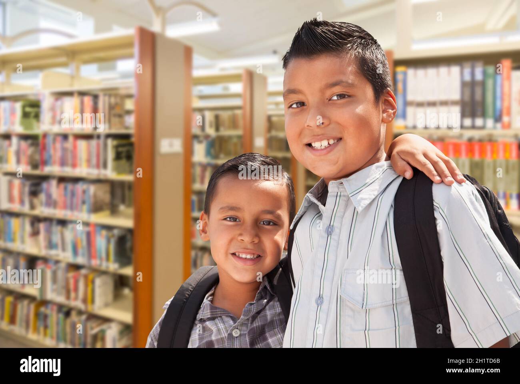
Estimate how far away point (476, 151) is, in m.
2.232
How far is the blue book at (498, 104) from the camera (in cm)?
205.9
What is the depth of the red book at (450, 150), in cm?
227.3
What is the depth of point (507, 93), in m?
2.039
